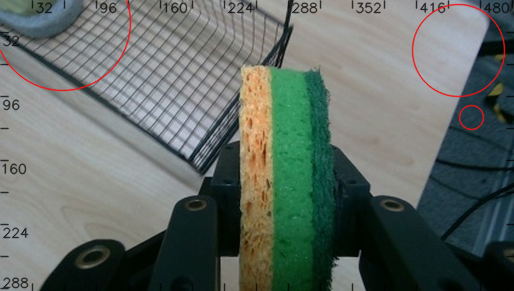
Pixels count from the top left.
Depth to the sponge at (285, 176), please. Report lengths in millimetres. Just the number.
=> 72
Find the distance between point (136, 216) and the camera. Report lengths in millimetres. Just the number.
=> 246
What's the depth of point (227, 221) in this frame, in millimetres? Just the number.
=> 77
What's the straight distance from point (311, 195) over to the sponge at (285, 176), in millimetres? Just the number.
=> 9
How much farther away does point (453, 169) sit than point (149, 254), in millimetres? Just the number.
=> 874
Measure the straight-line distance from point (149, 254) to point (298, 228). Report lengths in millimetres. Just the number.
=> 39
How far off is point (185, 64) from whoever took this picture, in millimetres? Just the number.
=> 291
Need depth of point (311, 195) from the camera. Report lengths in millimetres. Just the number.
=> 71
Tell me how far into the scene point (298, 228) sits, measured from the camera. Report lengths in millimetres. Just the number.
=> 70
